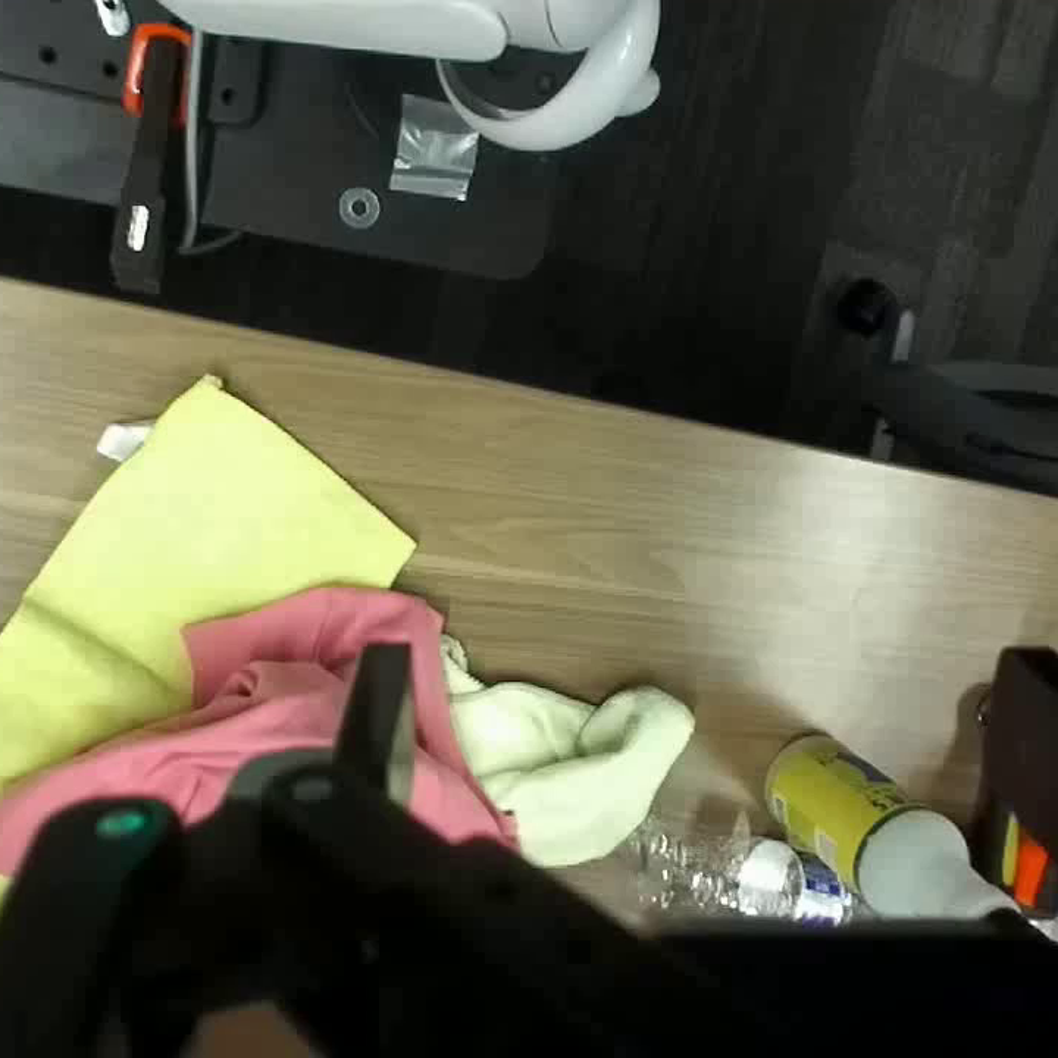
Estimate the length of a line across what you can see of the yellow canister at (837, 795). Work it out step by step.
Actual span: about 7.0 cm
Opposite edges: (799, 848), (863, 760)
Apparent span = sqrt((863 - 799)^2 + (848 - 760)^2) = 109 px
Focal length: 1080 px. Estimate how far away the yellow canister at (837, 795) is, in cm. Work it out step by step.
Distance = focal length * actual span / apparent span = 1080 * 7.0 / 109 = 69.4 cm
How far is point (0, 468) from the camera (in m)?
0.559
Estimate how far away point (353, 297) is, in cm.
126.6
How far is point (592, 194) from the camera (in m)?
1.304
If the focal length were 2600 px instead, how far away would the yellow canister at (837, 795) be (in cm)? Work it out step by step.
Distance = focal length * actual span / apparent span = 2600 * 7.0 / 109 = 167.0 cm
